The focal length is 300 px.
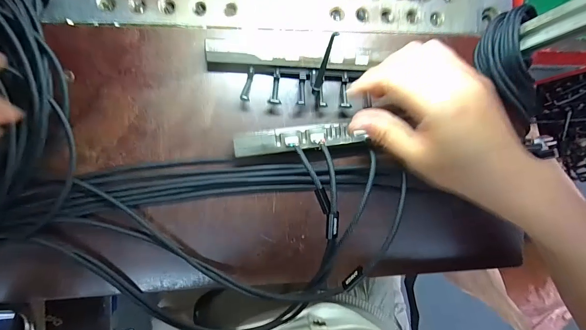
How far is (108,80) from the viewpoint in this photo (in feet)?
0.83

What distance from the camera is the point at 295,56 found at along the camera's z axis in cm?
25.1

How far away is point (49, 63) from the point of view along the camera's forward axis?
225mm

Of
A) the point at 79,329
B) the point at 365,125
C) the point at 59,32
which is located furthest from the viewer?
the point at 79,329

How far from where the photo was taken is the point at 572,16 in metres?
0.21

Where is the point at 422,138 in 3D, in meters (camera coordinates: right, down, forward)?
(0.085, -0.017, 0.198)

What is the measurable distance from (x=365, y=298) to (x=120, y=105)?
1.137 feet

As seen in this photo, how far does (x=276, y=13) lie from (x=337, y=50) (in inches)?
2.65

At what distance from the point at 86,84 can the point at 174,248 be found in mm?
157

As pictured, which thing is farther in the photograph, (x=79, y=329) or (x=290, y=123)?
(x=79, y=329)

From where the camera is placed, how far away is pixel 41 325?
28.7 centimetres

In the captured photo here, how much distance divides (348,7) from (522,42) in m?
0.15

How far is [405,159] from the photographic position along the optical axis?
0.21 meters

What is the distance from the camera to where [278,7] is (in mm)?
272

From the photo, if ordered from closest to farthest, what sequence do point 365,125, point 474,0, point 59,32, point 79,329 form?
point 365,125 < point 59,32 < point 474,0 < point 79,329

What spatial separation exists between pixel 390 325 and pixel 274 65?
33.9 cm

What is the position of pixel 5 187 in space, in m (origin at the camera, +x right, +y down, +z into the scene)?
(-0.216, 0.017, 0.226)

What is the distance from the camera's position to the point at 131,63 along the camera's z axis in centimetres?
25.4

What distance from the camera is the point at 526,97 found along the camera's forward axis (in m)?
0.28

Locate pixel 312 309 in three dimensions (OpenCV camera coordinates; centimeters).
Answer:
(1.9, 14.0, 29.2)

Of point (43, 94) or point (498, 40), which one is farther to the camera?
point (498, 40)

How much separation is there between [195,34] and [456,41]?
24.4 cm
